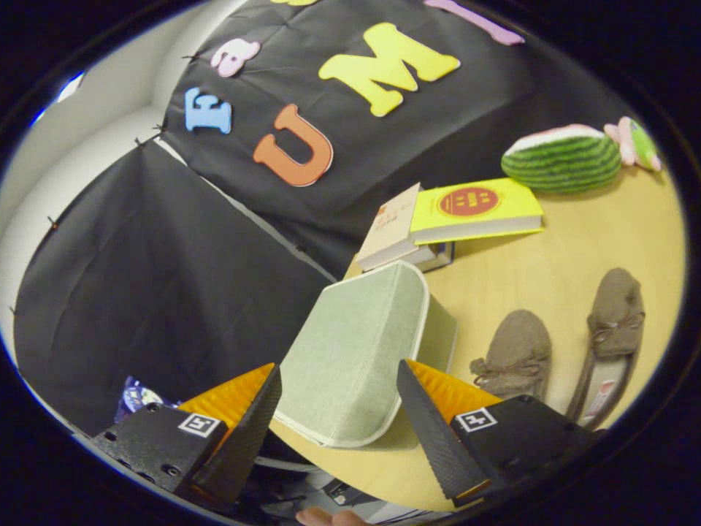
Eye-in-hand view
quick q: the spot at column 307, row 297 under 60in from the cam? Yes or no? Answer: yes
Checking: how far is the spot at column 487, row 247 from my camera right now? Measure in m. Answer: 0.447m
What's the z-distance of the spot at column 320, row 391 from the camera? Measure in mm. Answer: 223mm
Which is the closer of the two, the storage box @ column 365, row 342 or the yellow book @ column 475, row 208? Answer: the storage box
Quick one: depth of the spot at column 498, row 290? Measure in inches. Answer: 13.8in
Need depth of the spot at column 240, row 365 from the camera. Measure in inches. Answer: 33.1in
